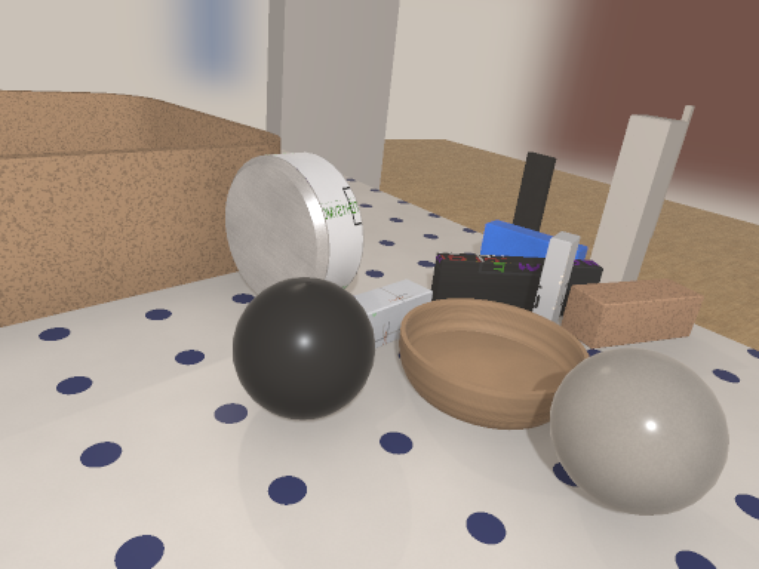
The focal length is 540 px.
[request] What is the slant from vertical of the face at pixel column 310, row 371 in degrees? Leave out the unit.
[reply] 13
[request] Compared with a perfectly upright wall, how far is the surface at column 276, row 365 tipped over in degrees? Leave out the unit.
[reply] 14
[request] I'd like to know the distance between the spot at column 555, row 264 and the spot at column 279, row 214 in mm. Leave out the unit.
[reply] 149
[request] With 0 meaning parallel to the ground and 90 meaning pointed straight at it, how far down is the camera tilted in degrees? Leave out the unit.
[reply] 23
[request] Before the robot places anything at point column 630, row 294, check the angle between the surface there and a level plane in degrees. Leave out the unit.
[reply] 1
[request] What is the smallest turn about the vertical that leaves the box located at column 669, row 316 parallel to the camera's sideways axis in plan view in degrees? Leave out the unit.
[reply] 21
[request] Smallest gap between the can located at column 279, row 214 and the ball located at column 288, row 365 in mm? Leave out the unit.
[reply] 37
